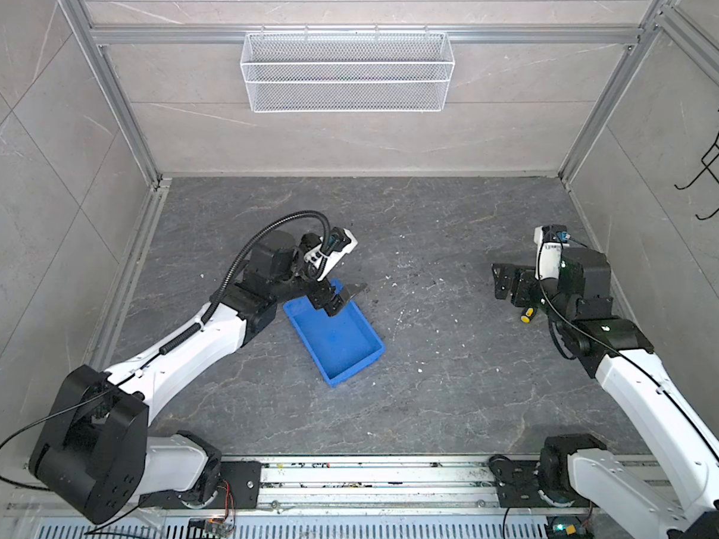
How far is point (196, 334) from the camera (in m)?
0.54
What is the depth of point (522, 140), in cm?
118.7
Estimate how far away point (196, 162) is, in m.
1.24
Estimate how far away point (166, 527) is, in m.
0.72
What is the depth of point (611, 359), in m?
0.54
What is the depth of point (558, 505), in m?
0.72
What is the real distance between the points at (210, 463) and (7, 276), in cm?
46.4
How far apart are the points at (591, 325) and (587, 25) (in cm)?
69.6
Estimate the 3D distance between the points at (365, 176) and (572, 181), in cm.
61.2
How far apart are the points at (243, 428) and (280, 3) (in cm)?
84.3
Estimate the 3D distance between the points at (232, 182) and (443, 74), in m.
0.64
